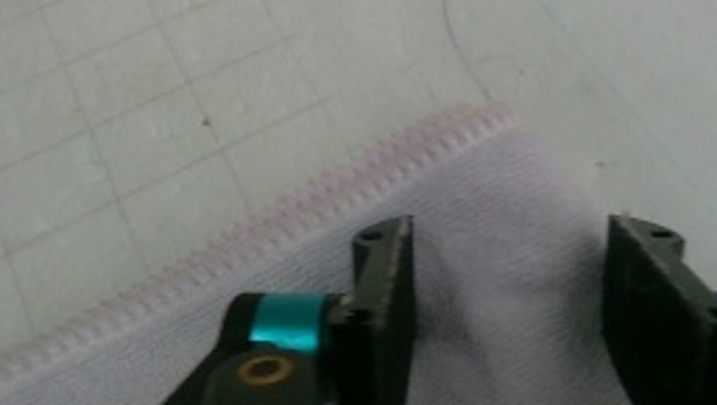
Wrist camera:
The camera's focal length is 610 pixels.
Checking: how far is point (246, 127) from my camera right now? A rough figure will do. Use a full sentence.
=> In this image, the depth of point (246, 127) is roughly 5 in.
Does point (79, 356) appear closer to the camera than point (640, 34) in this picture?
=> yep
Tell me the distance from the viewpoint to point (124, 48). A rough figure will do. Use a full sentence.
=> From the lens, point (124, 48) is about 6 in away.
